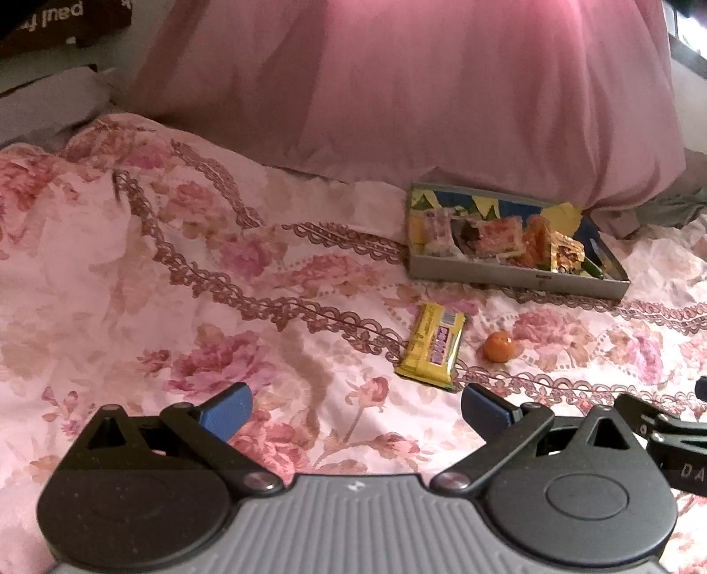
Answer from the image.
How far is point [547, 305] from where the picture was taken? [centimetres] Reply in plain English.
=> Maybe 38.7 cm.
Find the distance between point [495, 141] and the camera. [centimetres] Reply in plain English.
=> I'd estimate 61.5 cm.
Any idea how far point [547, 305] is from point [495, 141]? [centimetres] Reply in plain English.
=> About 43.5 cm.
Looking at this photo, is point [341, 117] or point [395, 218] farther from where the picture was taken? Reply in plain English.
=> It would be point [341, 117].
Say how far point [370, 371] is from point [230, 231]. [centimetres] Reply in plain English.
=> Somewhere around 33.2 cm.
